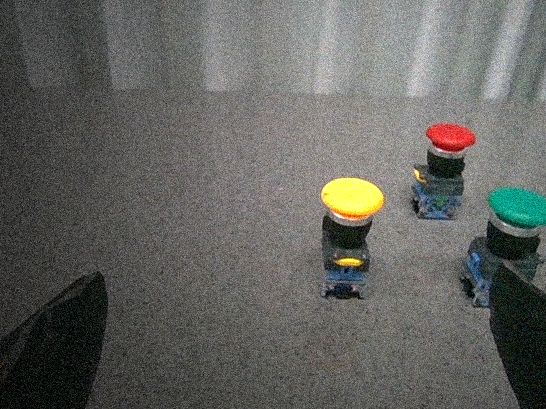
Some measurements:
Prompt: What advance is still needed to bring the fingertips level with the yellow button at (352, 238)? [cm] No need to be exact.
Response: 16cm

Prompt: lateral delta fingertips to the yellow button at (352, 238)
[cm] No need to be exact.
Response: 6cm to the right

